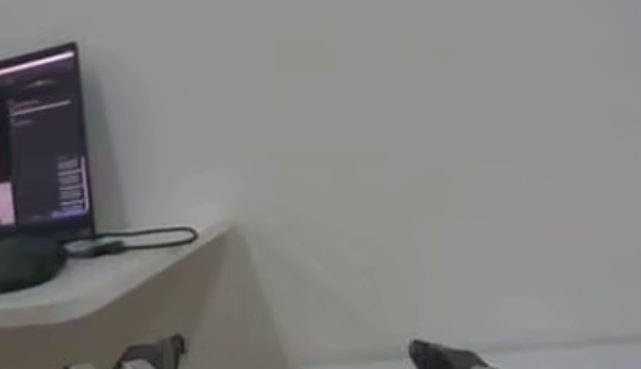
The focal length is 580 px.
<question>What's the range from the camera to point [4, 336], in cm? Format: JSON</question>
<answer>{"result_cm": 83.1}</answer>
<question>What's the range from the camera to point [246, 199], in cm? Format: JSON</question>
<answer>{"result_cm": 73.8}</answer>
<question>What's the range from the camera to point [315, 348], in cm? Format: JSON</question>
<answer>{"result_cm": 74.4}</answer>
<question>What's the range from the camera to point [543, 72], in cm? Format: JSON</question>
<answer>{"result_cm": 66.2}</answer>
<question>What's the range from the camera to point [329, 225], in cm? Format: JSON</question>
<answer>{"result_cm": 72.3}</answer>
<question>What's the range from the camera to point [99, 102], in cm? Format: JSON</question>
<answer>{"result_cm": 76.1}</answer>
